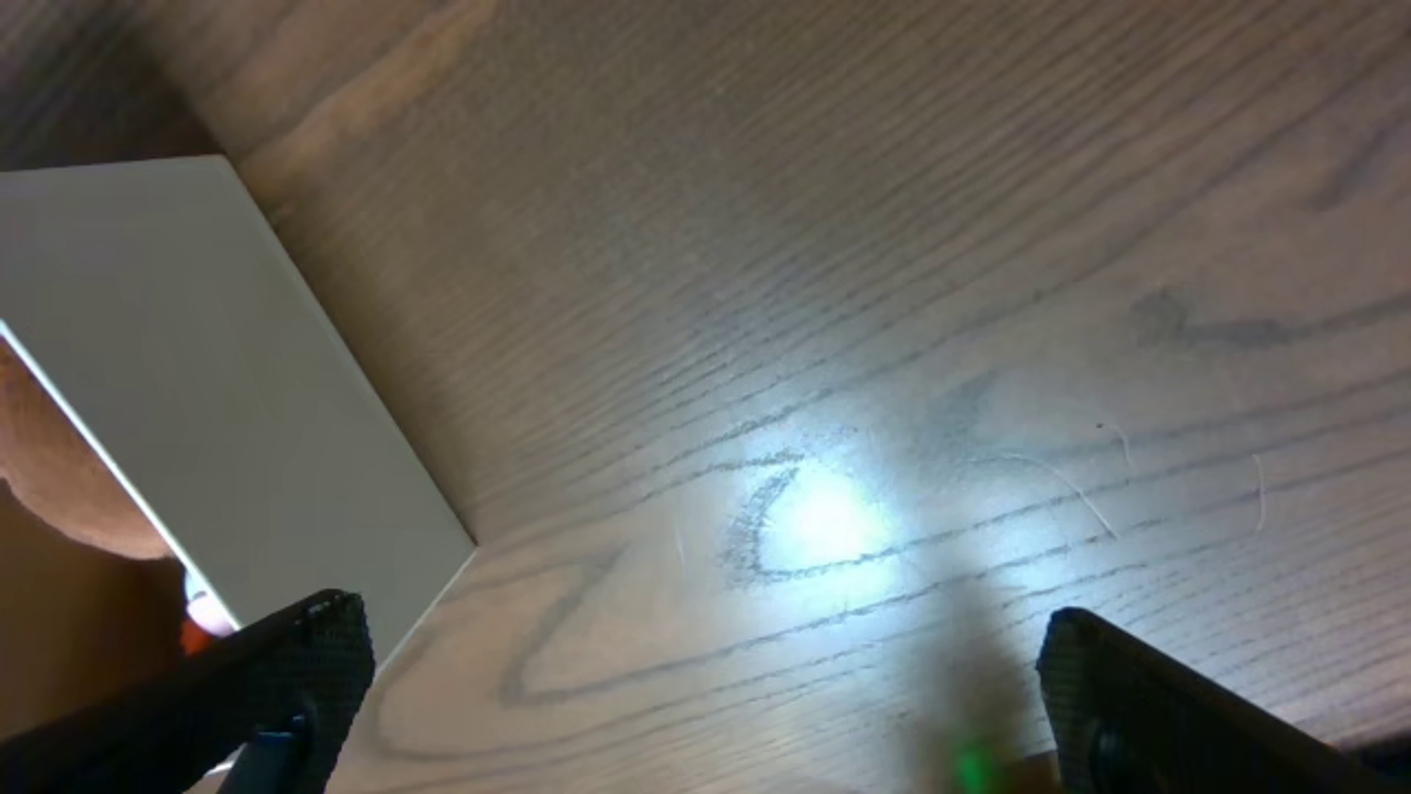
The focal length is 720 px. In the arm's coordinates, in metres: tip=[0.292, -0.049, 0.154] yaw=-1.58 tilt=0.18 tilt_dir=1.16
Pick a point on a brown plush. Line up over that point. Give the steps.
Brown plush: pixel (67, 486)
Spot straight below the gripper: (780, 327)
Error right in the image ≈ -0.214 m
Error up in the image ≈ -0.039 m
Image right, in the arm's axes = (cos(yaw), sin(yaw)) = (cos(-1.58), sin(-1.58)) = (-0.009, -1.000)
Image up, in the arm's axes = (-sin(yaw), cos(yaw)) = (1.000, -0.009)
Move = error right · image right + error up · image up = -0.214 · (-0.009, -1.000) + (-0.039) · (1.000, -0.009) = (-0.037, 0.214) m
Target = tip + move = (0.292, -0.049) + (-0.037, 0.214) = (0.255, 0.165) m
Length of the move = √((-0.037)² + 0.214²) = 0.217 m
Already lined up (within 0.02 m)? 0.217 ≥ 0.02, so no
